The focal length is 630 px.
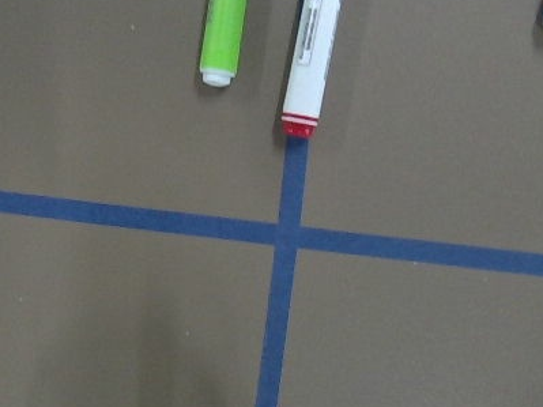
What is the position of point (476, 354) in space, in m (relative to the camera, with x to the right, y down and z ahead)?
(0.093, 0.068, 0.288)

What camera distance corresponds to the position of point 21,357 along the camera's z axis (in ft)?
0.96

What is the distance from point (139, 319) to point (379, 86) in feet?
0.49

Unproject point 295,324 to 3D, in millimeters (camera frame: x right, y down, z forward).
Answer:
(11, 55, 288)

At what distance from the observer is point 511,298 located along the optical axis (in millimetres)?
285

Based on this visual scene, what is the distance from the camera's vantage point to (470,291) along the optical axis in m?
0.28

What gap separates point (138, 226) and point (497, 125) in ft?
0.54

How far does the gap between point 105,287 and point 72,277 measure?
1.6 centimetres

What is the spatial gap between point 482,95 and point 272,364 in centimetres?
15.1

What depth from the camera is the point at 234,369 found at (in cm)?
29.0

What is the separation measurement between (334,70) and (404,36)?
33mm

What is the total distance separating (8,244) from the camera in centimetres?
28.7

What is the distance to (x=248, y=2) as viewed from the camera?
275 mm

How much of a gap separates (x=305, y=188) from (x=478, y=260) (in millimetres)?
83

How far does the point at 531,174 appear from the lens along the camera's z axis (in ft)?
0.92

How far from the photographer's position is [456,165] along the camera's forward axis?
0.918 ft

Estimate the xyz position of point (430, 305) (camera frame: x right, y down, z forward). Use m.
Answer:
(0.071, 0.046, 0.286)

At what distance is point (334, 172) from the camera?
0.922ft
